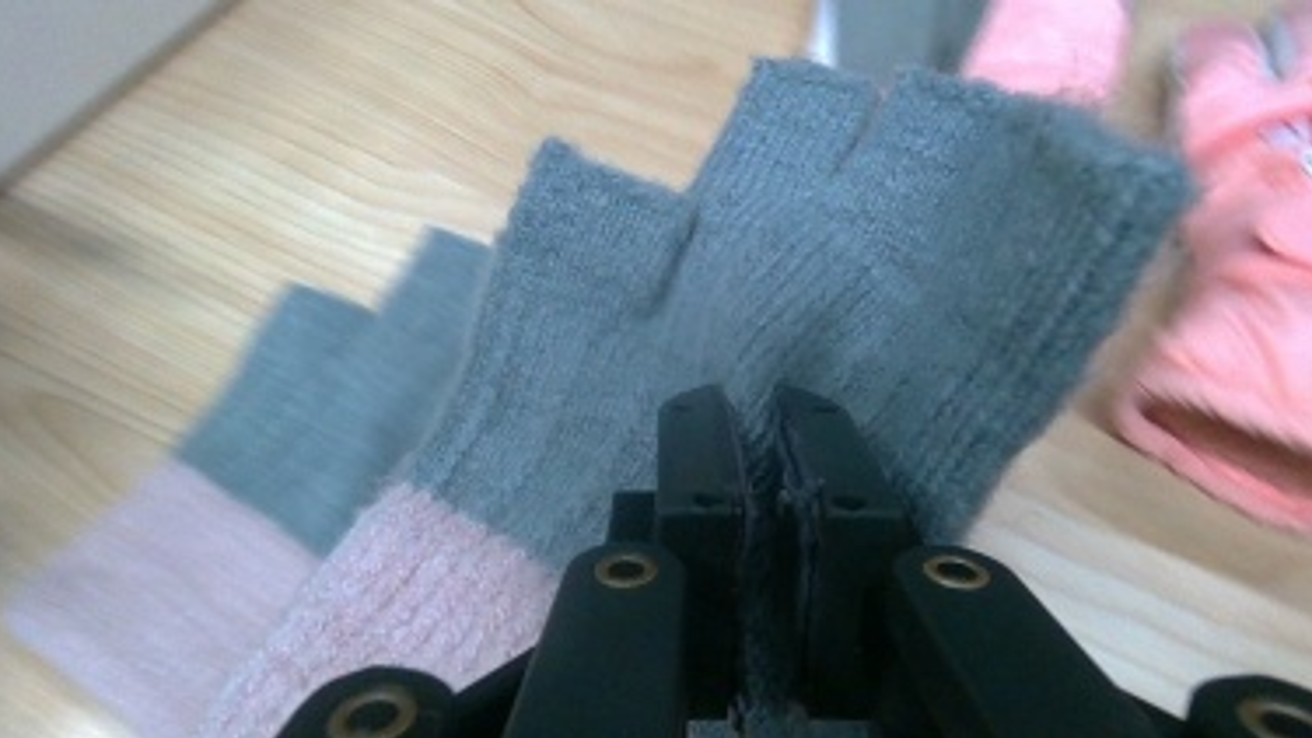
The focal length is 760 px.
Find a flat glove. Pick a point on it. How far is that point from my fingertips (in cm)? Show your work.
Where the fingertips would meet: at (730, 463), depth ≈ 11.2 cm
Flat glove: at (194, 508), depth ≈ 20.9 cm
Forward = object depth - fingertip depth = 20.9 - 11.2 = 9.7 cm
Right of the fingertips ≈ -14.1 cm
Down from the fingertips ≈ 1.8 cm
Straight-line distance = √(forward² + right² + down²) = √(9.7² + (-14.1)² + 1.8²) = 17.2 cm
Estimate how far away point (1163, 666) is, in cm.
18.7
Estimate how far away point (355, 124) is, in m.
0.28
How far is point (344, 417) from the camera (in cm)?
21.1
